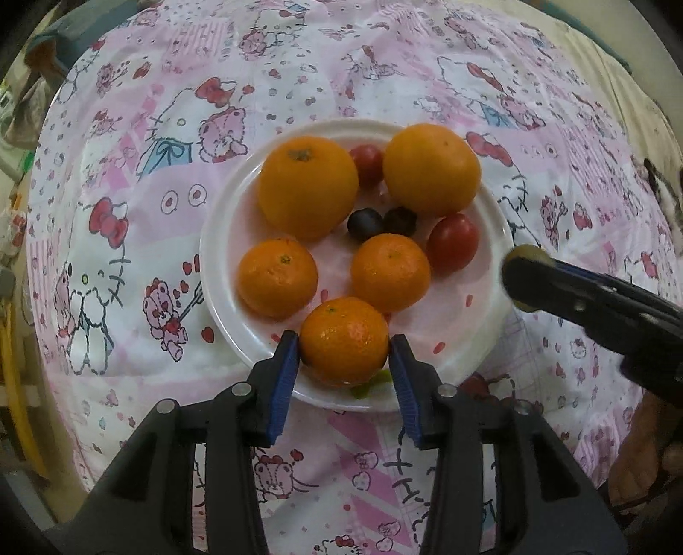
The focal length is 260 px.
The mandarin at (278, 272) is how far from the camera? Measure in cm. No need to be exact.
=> 13
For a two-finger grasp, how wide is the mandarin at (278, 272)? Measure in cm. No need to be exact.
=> 4
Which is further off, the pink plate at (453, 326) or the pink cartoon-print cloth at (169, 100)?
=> pink cartoon-print cloth
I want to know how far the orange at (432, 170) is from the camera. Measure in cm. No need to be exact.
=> 14
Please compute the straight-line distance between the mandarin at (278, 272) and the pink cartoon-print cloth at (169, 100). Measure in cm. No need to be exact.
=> 25
